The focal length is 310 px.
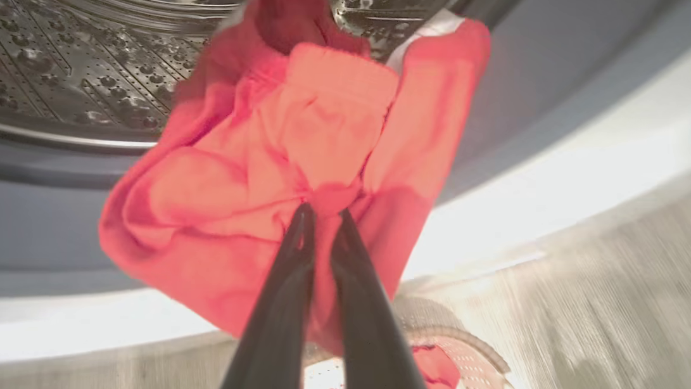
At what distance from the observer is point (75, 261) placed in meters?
0.151

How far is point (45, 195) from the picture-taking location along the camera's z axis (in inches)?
6.14

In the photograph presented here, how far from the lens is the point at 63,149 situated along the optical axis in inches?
7.02

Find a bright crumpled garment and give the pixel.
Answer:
[282,163]

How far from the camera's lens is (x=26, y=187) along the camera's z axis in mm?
156

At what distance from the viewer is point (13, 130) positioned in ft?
0.569

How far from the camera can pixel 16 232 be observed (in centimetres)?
14.3
